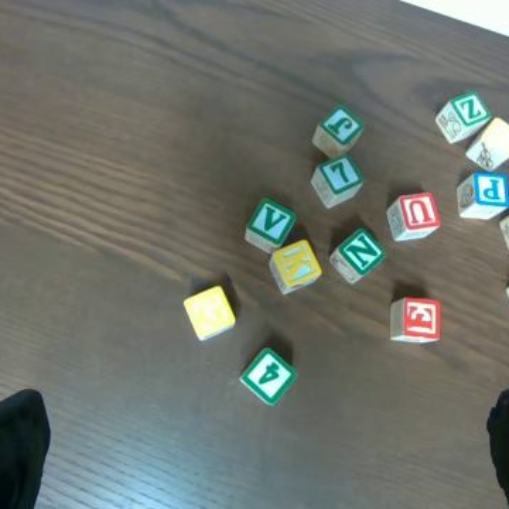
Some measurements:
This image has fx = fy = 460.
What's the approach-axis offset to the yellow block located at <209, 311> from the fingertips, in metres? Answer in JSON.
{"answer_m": 0.215}
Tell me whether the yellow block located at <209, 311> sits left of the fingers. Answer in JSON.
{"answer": true}
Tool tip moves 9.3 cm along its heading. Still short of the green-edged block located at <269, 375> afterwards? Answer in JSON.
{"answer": true}
